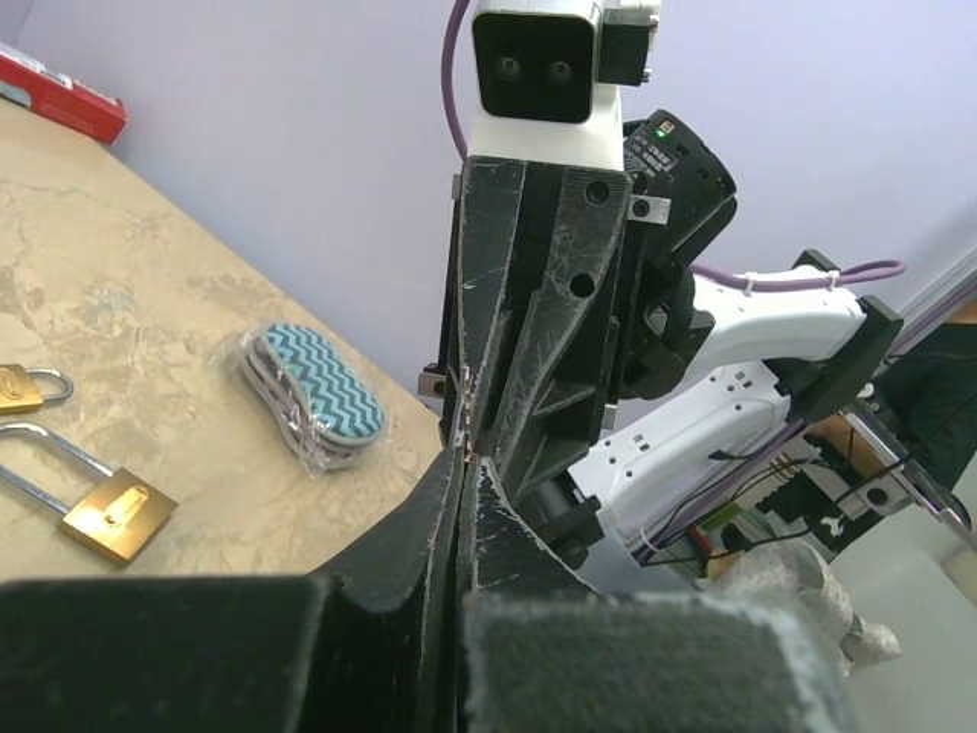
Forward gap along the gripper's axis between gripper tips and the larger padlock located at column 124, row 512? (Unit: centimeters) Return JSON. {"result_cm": 10.4}
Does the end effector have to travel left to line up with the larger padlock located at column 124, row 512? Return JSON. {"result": true}
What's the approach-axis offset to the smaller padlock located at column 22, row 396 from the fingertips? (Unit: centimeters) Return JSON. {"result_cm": 16.7}
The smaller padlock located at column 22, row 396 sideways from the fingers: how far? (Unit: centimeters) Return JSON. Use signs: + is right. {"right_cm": -30.4}
